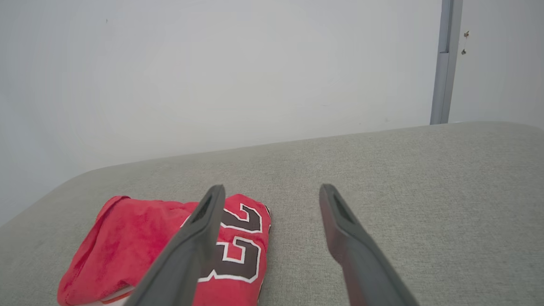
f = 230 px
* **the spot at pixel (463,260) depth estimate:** 19.8 centimetres.
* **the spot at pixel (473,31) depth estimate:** 50.1 centimetres.
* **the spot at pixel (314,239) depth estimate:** 24.6 centimetres.
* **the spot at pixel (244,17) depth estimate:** 53.4 centimetres.
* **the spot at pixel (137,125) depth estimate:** 71.8 centimetres.
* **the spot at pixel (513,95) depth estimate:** 55.6 centimetres.
